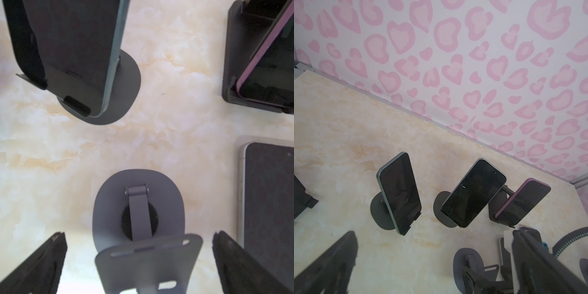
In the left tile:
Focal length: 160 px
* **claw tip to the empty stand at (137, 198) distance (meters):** 0.043
